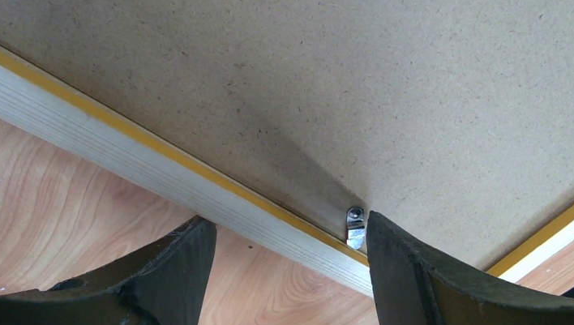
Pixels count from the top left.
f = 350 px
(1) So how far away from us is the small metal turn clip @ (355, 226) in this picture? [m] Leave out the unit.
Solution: 0.156
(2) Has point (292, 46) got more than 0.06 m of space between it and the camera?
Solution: Yep
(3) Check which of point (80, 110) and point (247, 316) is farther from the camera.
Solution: point (247, 316)
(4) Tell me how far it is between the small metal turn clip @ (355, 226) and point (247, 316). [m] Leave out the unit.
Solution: 0.083
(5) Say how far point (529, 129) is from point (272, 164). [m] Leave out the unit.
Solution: 0.108
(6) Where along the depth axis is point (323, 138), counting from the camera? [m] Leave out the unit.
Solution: 0.134
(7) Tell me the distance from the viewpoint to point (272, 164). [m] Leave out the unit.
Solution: 0.137
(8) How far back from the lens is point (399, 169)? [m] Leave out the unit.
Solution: 0.144
